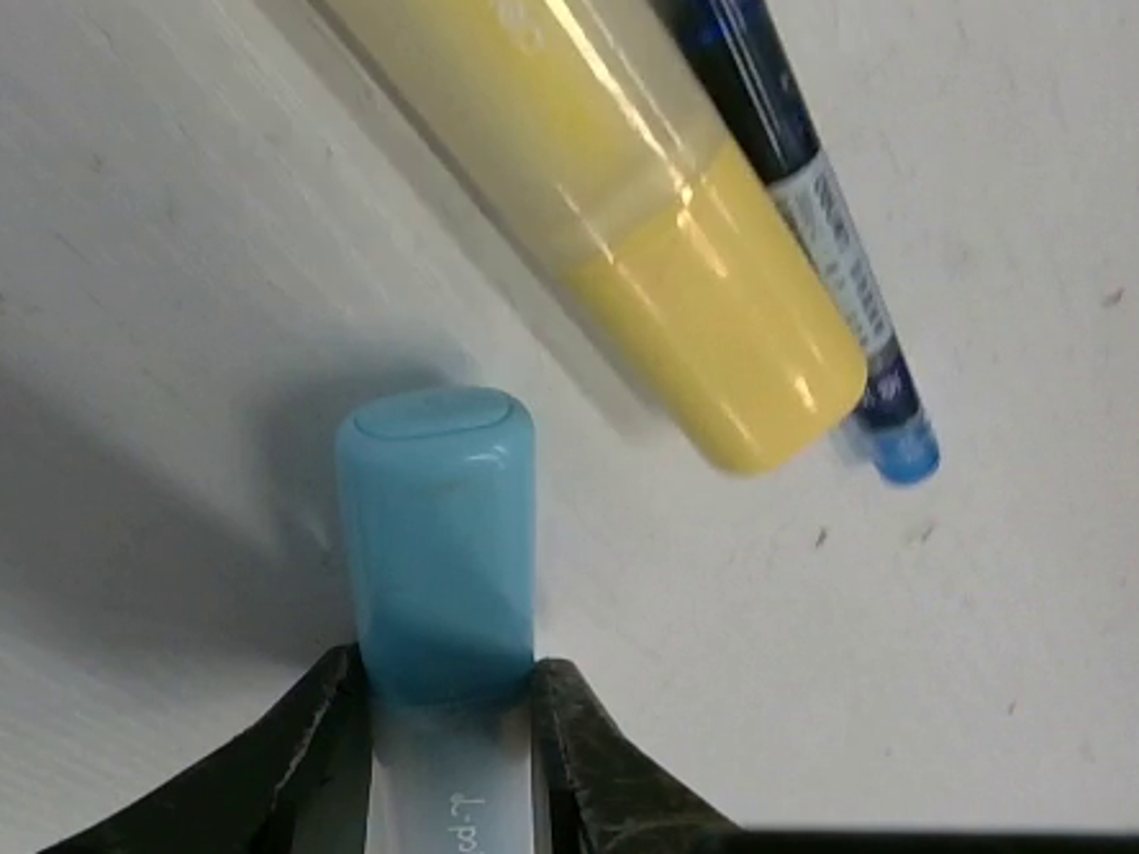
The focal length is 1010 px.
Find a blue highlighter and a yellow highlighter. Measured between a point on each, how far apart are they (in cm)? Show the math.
Blue highlighter: pixel (434, 460), depth: about 11.4 cm
Yellow highlighter: pixel (524, 50), depth: about 9.4 cm
Gap across the image: about 3.8 cm
Depth gap = 11.4 - 9.4 = 2.0 cm
Straight-line distance = sqrt(gap across the image^2 + depth gap^2) = sqrt(3.8^2 + 2.0^2) = 4.3 cm
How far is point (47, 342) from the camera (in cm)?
11.2
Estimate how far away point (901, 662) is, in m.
0.19
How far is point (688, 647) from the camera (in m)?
0.17
